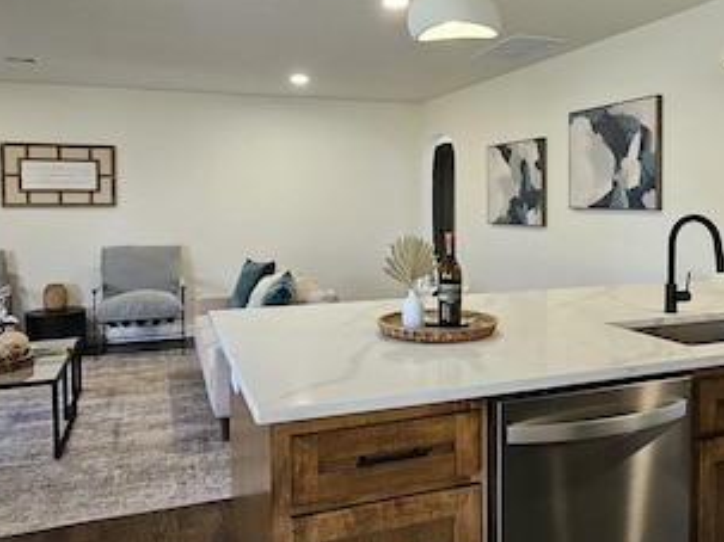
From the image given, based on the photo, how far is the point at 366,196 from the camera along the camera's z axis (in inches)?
277

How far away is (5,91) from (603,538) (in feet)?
20.1

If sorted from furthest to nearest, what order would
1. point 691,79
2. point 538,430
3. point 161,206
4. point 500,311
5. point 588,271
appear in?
point 161,206, point 588,271, point 691,79, point 500,311, point 538,430

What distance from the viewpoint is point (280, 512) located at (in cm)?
142

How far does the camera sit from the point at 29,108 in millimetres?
5932

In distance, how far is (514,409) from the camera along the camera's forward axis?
1.54m

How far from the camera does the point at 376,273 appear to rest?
23.7ft

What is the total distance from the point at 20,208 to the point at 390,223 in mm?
3644

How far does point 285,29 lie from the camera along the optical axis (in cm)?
392

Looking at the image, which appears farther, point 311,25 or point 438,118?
point 438,118

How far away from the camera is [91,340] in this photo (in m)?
6.04

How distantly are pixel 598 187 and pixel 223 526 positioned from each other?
10.1 feet

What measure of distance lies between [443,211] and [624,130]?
309cm

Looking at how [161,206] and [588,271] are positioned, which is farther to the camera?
[161,206]

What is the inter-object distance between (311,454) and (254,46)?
11.8 feet

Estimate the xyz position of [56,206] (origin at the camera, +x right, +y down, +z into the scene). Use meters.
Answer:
(-2.83, -0.63, 6.10)

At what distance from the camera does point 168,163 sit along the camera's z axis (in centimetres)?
634

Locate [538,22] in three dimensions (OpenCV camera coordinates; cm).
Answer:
(107, -150, 367)

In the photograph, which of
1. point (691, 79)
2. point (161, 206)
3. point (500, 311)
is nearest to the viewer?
point (500, 311)

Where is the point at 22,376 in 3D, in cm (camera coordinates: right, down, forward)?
(-180, 54, 357)

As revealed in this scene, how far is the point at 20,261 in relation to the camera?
19.8 feet

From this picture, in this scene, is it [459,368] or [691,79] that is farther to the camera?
[691,79]

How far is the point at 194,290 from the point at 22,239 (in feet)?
5.25
